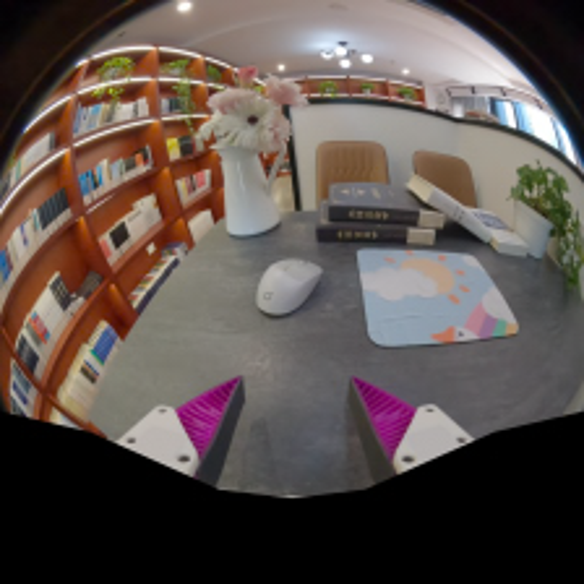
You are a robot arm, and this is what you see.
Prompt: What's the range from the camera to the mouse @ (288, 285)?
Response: 28.7 centimeters

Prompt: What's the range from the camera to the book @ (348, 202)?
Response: 40.1 centimeters

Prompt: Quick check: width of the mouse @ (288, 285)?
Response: 6.1 centimeters

